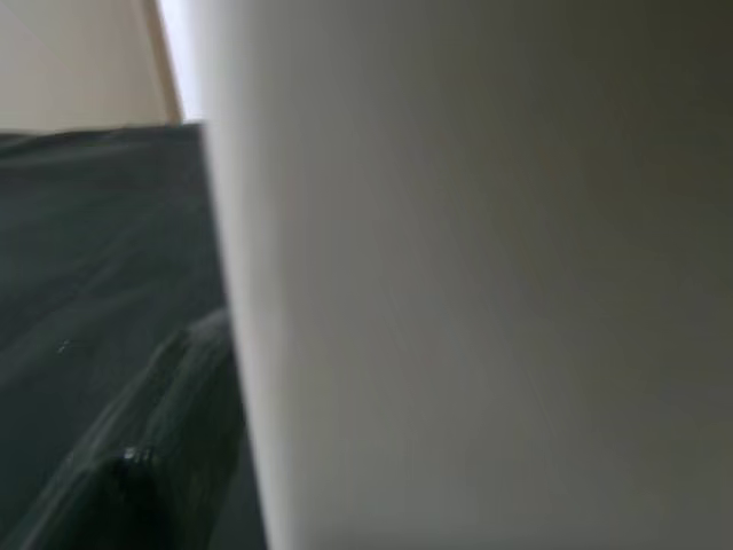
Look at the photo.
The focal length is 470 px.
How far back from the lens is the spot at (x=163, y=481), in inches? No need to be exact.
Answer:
2 in
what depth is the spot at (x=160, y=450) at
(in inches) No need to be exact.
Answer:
2 in
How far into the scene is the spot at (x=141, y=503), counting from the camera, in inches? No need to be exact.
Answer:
2 in
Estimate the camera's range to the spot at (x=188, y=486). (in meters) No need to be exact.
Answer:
0.06 m
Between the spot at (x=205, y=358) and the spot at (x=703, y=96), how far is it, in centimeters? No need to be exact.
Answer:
7 cm
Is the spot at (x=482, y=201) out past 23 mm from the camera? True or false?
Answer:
True
